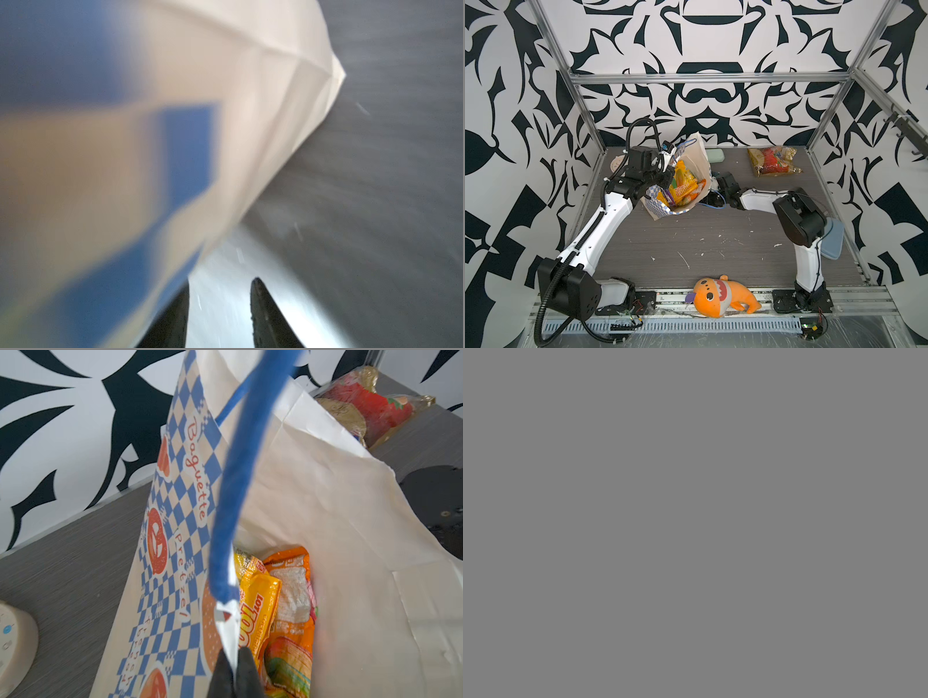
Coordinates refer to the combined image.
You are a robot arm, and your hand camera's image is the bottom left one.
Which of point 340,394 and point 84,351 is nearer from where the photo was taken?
point 84,351

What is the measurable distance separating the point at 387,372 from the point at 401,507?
2.387ft

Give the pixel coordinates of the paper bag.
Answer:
[343,544]

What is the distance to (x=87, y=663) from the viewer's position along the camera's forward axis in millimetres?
329

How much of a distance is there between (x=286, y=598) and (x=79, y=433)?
15.87 inches

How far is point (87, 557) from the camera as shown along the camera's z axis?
0.410 m

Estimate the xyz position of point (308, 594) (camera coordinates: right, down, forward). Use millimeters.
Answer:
(79, 67, 239)

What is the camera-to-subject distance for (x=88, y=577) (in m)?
0.392

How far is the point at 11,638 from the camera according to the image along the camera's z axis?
0.321 metres

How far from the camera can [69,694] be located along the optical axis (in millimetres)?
312

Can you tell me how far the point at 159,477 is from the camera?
6.26 inches

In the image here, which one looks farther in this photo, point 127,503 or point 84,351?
point 127,503

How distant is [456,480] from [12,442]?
527 mm

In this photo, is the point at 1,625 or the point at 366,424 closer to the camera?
the point at 1,625

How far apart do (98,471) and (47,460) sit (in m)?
0.080

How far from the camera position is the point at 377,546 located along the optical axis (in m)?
0.199

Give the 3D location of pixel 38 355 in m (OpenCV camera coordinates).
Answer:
(-0.249, -0.201, 0.308)

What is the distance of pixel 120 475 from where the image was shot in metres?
0.484
